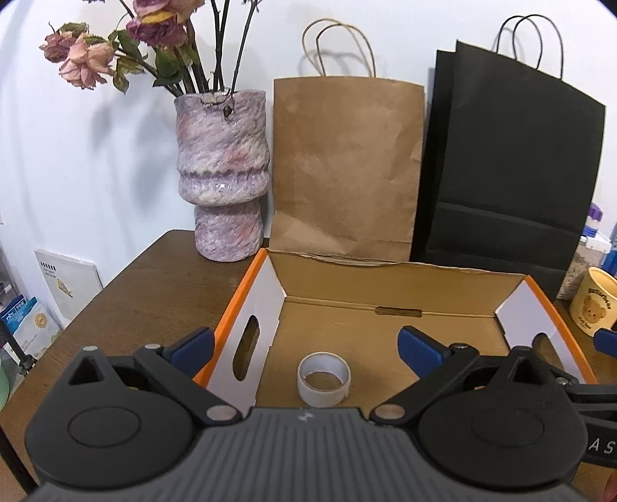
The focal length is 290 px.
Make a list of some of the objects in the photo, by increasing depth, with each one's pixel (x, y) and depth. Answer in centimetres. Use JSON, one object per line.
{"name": "white tape roll", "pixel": [330, 363], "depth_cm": 24.6}
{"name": "black paper bag", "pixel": [511, 160], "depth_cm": 26.8}
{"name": "marbled ceramic vase", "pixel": [224, 155], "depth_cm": 32.6}
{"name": "cardboard box", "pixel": [287, 307], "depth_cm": 33.4}
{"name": "brown paper bag", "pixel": [347, 150], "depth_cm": 35.3}

